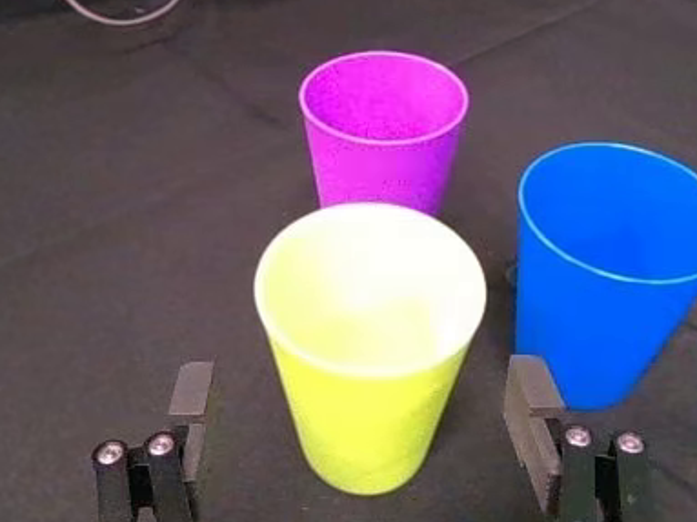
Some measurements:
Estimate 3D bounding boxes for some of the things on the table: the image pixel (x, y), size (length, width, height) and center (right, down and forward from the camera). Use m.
- yellow cup: [370, 315]; [0.061, 0.060, 0.084]; [0.005, 0.034, 0.231] m

